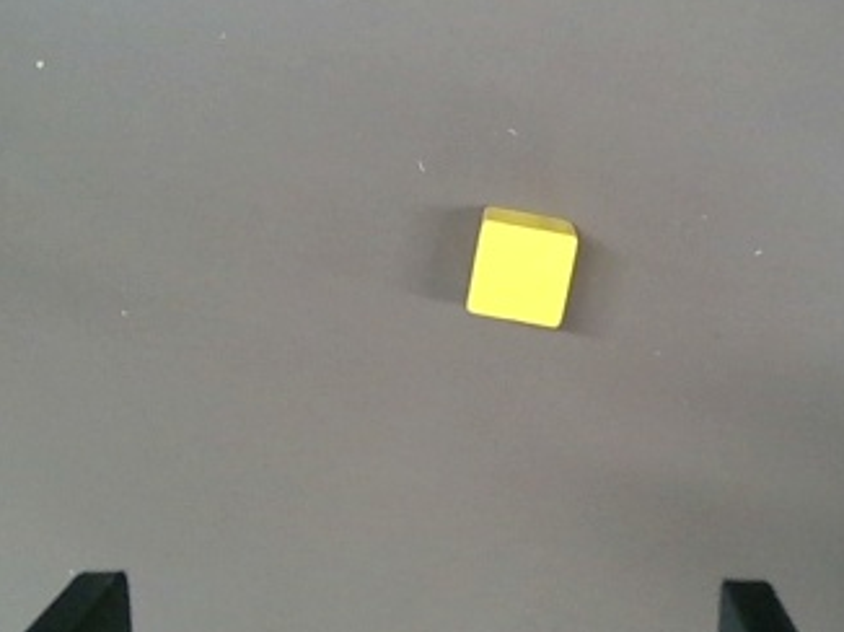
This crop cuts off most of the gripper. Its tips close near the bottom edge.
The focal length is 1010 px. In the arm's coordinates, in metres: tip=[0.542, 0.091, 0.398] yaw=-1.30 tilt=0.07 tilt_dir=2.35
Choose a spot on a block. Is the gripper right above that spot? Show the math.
Block: pixel (524, 270)
Spot straight below the gripper: (513, 252)
Offset right in the image ≈ 0.006 m
Offset up in the image ≈ -0.009 m
Image right, in the arm's axes = (cos(yaw), sin(yaw)) = (cos(-1.30), sin(-1.30)) = (0.267, -0.964)
Image up, in the arm's axes = (-sin(yaw), cos(yaw)) = (0.964, 0.267)
Move = offset right · image right + offset up · image up = 0.006 · (0.267, -0.964) + (-0.009) · (0.964, 0.267) = (-0.007, -0.008) m
Target = tip + move = (0.542, 0.091) + (-0.007, -0.008) = (0.535, 0.083) m
Distance to move = √((-0.007)² + (-0.008)²) = 0.011 m
Lined up (within 0.02 m)? 0.011 < 0.02, so yes
